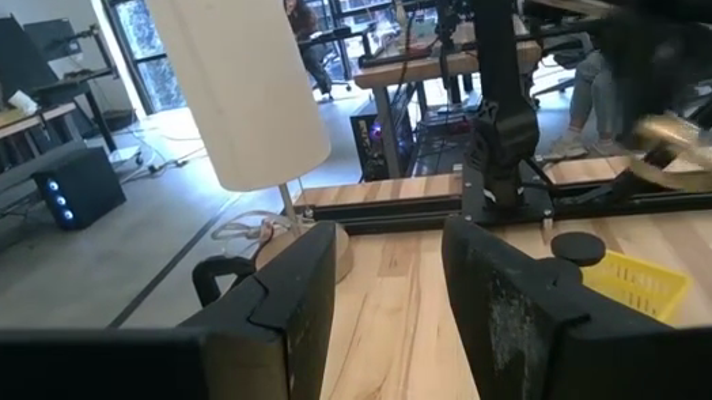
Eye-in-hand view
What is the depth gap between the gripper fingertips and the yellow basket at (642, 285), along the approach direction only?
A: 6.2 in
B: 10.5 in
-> B
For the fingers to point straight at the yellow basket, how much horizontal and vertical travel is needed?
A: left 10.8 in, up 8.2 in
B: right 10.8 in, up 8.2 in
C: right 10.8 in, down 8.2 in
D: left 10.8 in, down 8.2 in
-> C
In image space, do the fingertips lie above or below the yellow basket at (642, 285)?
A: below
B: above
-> B
